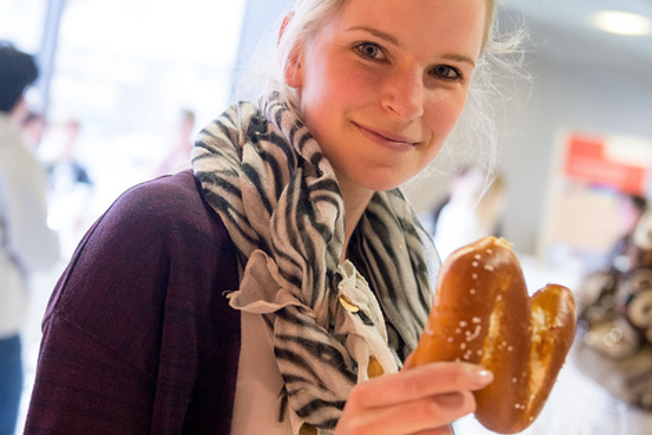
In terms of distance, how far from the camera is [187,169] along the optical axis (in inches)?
40.2

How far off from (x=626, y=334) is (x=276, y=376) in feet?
6.71

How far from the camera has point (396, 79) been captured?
99 cm

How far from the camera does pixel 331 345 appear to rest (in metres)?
0.97

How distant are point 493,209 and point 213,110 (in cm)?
250

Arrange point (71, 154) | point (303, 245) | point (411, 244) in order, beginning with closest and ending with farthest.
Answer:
point (303, 245) → point (411, 244) → point (71, 154)

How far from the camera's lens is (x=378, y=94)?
1002 millimetres

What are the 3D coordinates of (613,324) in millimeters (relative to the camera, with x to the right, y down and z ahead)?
(905, 337, 2822)

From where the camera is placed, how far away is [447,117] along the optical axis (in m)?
1.04

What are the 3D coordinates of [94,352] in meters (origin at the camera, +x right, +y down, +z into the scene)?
(-0.22, 0.13, 0.85)

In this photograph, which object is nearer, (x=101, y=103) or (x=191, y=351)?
(x=191, y=351)

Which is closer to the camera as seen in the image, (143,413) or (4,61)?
(143,413)

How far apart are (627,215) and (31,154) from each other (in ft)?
17.3

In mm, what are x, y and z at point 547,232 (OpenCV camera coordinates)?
(2867, 187, 11577)

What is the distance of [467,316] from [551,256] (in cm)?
1067

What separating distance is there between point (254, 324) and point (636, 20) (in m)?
7.65

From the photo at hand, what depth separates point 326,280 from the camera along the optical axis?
3.32 feet

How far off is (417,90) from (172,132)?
5284mm

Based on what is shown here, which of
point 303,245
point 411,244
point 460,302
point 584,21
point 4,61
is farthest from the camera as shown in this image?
point 584,21

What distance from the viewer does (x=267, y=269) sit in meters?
0.97

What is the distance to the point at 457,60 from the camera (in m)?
1.02

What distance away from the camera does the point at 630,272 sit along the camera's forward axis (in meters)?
2.77

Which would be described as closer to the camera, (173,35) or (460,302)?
(460,302)
